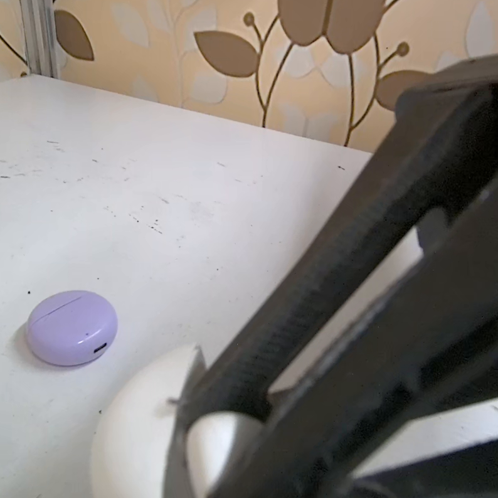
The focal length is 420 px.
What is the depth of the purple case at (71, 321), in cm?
25.5
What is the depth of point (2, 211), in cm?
35.8
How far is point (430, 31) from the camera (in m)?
0.581
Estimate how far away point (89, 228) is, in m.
0.356
